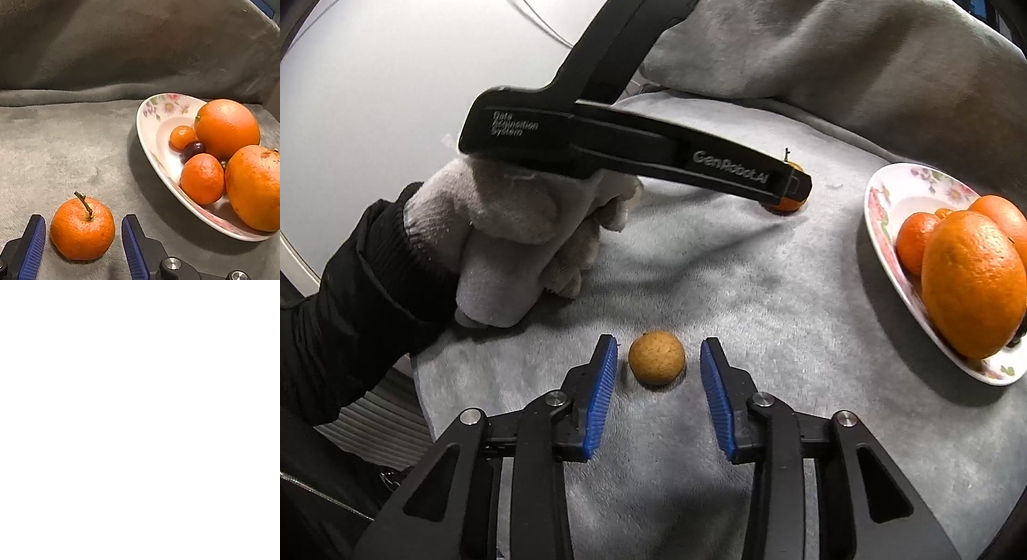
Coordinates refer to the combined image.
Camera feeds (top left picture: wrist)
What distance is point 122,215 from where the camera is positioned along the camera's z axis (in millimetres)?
151

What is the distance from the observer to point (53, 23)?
0.178 metres

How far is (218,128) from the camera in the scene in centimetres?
20.7

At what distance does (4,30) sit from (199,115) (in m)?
0.194

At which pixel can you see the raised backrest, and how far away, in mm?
(13, 18), 144 mm

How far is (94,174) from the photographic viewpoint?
0.550 ft

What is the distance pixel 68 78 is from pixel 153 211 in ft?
0.520

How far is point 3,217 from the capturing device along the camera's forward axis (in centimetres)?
11.3

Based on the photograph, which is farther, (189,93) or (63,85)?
(189,93)

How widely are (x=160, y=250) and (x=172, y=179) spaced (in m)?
0.096

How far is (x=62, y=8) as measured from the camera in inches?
6.73

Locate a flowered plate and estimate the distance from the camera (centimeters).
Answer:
(149,122), 20.6 centimeters

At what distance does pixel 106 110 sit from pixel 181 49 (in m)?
0.133

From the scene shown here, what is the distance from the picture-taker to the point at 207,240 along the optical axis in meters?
0.162

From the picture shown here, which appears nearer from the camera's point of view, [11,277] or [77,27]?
[11,277]

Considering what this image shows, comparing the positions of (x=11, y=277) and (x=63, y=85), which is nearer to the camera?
(x=11, y=277)

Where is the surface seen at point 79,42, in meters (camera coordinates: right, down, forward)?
(-0.054, -0.097, 0.203)

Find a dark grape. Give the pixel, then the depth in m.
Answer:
[194, 148], 0.208 m

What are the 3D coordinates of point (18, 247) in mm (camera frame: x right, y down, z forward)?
(-48, 44, 75)

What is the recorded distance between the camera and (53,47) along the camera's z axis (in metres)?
0.196

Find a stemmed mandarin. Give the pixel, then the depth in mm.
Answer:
(82,233), 105 mm
